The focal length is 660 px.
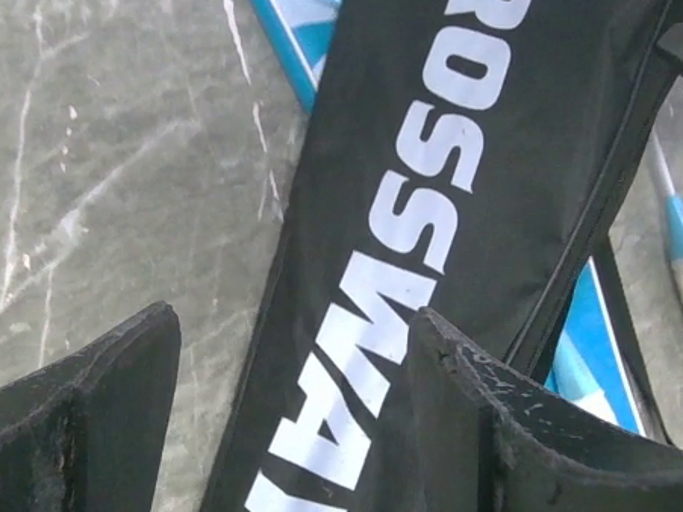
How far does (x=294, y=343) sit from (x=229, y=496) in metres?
0.081

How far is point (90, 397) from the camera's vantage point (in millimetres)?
90

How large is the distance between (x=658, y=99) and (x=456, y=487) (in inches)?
10.96

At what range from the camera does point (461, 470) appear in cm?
9.4

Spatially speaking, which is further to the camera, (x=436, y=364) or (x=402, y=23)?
(x=402, y=23)

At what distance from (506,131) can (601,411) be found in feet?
0.572

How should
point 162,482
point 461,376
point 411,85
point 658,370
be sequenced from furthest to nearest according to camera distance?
point 658,370, point 411,85, point 162,482, point 461,376

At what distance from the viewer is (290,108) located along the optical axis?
0.388 meters

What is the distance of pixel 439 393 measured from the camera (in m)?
0.109

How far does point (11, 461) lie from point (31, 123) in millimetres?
304

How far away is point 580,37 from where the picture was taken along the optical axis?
1.091 ft

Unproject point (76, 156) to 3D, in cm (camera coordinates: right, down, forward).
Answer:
(-13.8, -5.2, 33.4)

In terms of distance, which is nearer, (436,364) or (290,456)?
(436,364)

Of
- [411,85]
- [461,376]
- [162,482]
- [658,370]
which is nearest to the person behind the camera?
[461,376]

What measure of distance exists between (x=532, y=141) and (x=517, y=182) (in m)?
0.022

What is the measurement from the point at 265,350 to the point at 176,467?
2.84 inches

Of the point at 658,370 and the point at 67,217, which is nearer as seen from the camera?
the point at 67,217

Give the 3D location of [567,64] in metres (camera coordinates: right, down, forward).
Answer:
(0.115, -0.098, 0.333)

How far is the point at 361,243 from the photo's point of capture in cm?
35.1

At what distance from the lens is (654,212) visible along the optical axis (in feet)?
1.593

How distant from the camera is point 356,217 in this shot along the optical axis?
35.5 centimetres

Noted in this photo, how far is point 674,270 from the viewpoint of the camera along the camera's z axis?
47.5 centimetres

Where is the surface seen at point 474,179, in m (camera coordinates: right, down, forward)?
(0.069, -0.040, 0.342)
